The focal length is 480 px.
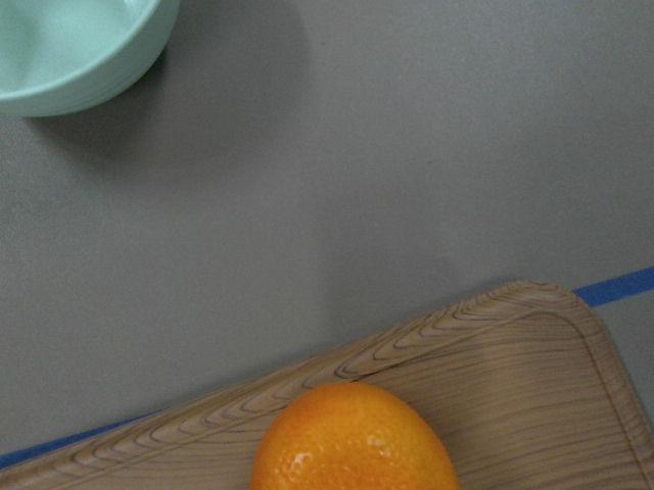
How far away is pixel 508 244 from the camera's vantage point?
0.220 metres

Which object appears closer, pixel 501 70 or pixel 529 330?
pixel 529 330

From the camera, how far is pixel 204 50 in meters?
0.239

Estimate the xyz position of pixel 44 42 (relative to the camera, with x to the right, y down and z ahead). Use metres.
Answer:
(-0.140, -0.102, 0.234)

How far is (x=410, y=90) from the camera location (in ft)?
0.769

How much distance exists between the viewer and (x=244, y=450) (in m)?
0.193

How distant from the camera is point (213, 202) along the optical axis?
0.225 m

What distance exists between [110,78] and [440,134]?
5.82 inches

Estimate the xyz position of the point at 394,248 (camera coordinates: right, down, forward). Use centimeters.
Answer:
(3.1, 0.0, 22.0)

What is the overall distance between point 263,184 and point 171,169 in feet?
0.147

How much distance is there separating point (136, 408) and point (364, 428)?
113 millimetres

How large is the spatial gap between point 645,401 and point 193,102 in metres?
0.251

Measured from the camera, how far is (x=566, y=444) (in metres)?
0.193

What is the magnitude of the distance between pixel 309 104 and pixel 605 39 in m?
0.156

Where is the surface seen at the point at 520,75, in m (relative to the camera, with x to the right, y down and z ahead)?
(0.096, -0.086, 0.236)

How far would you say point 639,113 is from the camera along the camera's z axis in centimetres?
23.3

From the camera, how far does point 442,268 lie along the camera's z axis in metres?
0.218

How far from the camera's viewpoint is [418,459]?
14.7 cm

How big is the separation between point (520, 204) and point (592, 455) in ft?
0.363

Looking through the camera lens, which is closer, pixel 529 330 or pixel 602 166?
pixel 529 330

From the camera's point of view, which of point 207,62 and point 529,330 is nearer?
point 529,330
